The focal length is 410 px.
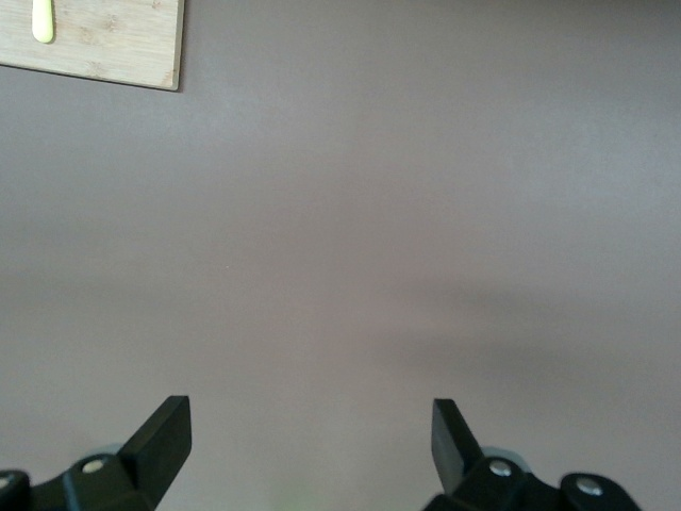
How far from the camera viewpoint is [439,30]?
0.50 m

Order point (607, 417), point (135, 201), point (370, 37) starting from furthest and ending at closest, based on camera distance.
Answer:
point (607, 417)
point (135, 201)
point (370, 37)

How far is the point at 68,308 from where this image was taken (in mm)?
586

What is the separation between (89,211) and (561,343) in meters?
0.68

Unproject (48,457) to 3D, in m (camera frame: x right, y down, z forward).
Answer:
(-0.458, 0.311, 0.635)

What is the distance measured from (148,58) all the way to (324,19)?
223mm

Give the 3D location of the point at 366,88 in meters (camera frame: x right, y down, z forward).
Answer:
(0.030, -0.213, 0.519)

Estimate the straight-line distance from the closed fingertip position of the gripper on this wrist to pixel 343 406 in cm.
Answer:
46.9

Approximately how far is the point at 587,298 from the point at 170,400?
22.64 inches

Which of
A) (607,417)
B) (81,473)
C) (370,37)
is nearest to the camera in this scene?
(81,473)

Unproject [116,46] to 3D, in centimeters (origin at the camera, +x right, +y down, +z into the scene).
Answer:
(-28.1, -26.2, 50.6)

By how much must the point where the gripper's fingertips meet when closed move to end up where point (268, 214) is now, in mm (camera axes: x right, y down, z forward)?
(-89, -117, 389)

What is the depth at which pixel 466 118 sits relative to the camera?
0.52 m

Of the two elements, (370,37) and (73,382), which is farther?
(73,382)

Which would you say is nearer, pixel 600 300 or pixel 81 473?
pixel 81 473

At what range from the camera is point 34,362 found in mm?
604

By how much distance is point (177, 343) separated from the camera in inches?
23.32

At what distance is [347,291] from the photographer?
57.1 cm

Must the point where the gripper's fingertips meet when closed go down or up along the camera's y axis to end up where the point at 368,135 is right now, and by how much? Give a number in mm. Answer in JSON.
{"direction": "up", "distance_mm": 216}

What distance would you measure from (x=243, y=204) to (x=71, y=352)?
342mm

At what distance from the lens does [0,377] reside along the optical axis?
0.61m

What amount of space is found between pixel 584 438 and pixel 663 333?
188 mm

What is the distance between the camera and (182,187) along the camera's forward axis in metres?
0.55

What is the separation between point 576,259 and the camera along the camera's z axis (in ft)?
1.82

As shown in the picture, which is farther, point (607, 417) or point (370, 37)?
point (607, 417)

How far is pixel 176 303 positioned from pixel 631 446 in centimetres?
69.8

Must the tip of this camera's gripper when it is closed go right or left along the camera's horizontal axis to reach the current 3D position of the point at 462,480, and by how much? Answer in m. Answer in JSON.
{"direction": "right", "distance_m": 0.042}
